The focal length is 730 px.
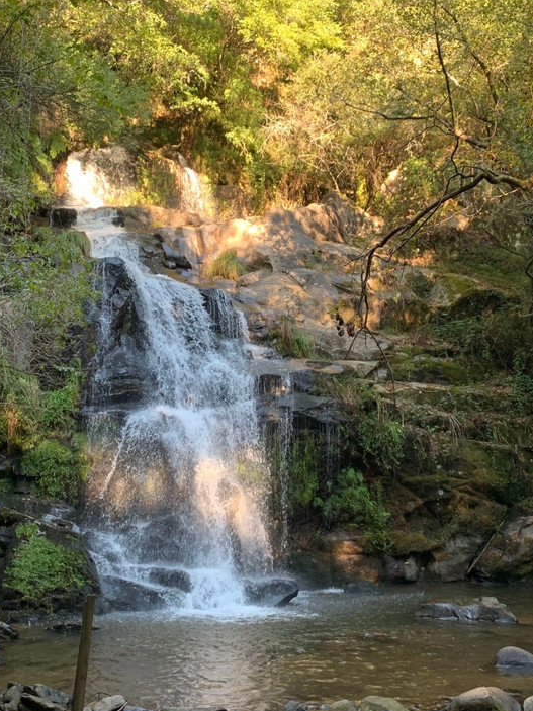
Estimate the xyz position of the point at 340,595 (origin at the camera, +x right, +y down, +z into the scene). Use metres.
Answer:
(1.08, 3.51, 10.75)

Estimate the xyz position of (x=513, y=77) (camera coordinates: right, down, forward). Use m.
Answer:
(4.54, -5.11, 13.29)

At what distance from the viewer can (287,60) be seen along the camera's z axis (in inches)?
882

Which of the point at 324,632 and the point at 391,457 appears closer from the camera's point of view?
the point at 324,632

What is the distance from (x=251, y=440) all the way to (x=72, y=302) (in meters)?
4.22

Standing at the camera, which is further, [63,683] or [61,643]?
[61,643]

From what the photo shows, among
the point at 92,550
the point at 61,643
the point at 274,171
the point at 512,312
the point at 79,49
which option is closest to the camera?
the point at 79,49

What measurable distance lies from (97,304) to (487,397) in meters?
7.61

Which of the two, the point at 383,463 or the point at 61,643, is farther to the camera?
the point at 383,463

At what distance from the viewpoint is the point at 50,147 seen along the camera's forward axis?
18.9m

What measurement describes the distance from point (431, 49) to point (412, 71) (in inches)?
23.9

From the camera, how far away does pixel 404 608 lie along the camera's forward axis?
9740mm

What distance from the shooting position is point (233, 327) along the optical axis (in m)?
15.0

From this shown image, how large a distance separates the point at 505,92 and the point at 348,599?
9105mm

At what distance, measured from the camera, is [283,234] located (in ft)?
62.8

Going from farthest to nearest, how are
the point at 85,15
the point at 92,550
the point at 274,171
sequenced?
the point at 274,171, the point at 85,15, the point at 92,550

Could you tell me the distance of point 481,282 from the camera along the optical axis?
57.4ft

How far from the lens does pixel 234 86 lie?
22.4 m

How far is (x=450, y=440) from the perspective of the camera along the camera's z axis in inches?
506

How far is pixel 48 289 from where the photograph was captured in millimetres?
8783

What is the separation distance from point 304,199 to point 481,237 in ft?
23.3

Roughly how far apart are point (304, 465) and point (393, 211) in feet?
39.3

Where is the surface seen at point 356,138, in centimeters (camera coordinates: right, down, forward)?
(257, -620, 2061)
